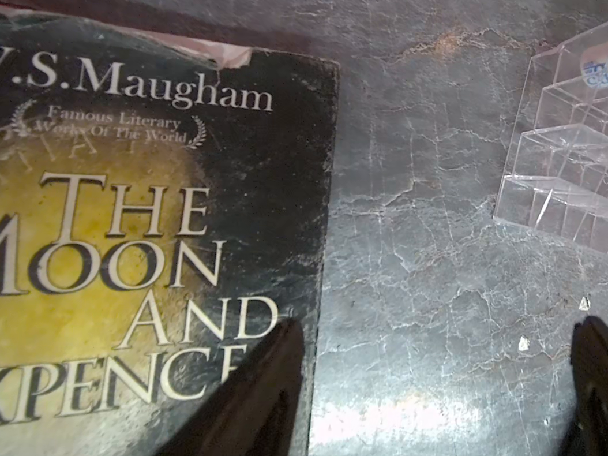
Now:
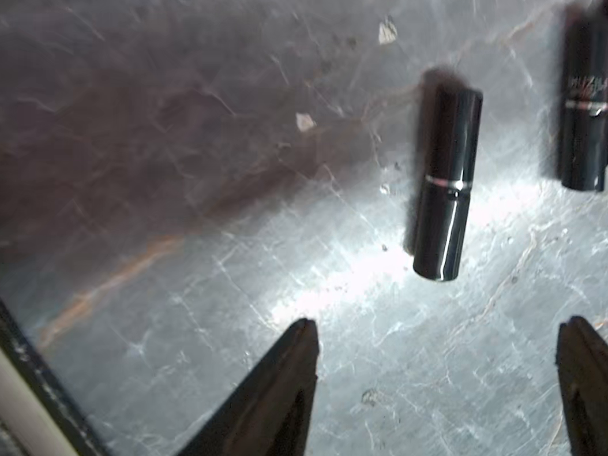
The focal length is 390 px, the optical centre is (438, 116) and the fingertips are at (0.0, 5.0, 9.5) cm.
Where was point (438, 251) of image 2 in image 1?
out of view
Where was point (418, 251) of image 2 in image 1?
out of view
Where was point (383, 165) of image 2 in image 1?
[552, 401]
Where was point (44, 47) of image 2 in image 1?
[423, 228]
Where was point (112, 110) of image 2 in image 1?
[433, 284]
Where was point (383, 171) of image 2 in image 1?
[550, 405]
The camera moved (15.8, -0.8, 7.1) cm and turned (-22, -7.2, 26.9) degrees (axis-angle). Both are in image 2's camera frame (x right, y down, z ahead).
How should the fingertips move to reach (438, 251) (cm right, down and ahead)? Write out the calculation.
Same point in image 1: out of view, so can't triangulate
Depth by eye: about 16.0 cm
Right of the camera: about 0.0 cm
Down from the camera: about 5.2 cm
From the fingertips = (right, down, depth) - fingertips = (0.0, 5.2, 16.0) - (0.0, 5.0, 9.5) = (0.0, 0.2, 6.5) cm
If I closed now, would that point be between the fingertips? no
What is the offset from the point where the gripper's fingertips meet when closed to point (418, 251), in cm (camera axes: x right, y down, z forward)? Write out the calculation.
Same point in image 1: out of view, so can't triangulate
Depth by eye: about 16.4 cm
Right of the camera: about -0.8 cm
Down from the camera: about 5.3 cm
From the fingertips = (right, down, depth) - fingertips = (-0.8, 5.3, 16.4) - (0.0, 5.0, 9.5) = (-0.8, 0.3, 6.9) cm
If I closed now, would that point be between the fingertips? no
